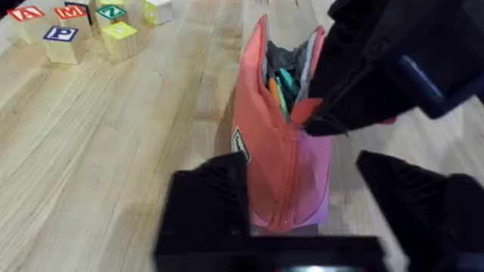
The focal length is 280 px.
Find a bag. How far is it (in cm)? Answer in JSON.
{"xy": [288, 154], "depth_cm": 18.0}
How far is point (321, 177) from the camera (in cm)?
21.1
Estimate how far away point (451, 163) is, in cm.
32.7
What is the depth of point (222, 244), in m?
0.113
